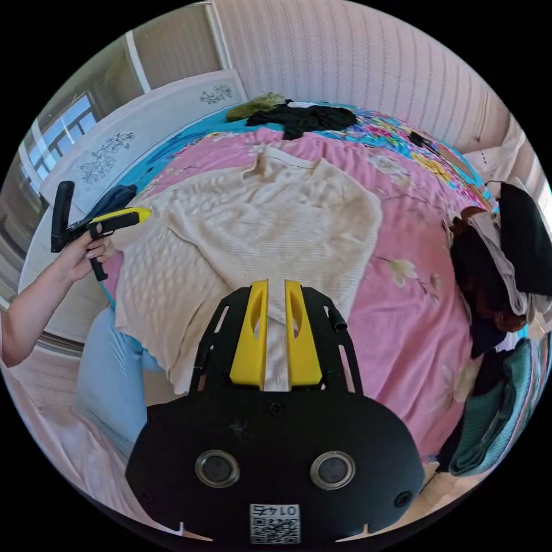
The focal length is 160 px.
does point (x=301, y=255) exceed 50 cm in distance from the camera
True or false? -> False
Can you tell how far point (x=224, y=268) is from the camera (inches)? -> 9.9 in
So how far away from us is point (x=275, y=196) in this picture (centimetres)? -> 31.3 cm
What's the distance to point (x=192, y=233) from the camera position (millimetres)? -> 291 mm
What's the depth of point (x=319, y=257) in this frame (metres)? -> 0.224 m
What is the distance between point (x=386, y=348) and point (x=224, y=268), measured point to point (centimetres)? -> 26.8 cm
